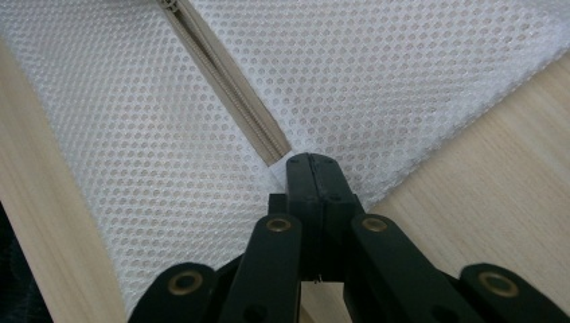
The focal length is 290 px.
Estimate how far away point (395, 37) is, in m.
0.115
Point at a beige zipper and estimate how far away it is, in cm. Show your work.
Position in the image: (254, 119)
Edge pixels: (213, 84), (237, 67)
Apparent size = √((237 − 213)² + (84 − 67)²) = 29 px
True size ≈ 1.3 cm
Depth = focal length × true size / apparent size = 290 × 1.3 / 29 = 13.0 cm
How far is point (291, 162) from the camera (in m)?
0.092
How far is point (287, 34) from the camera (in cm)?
12.3
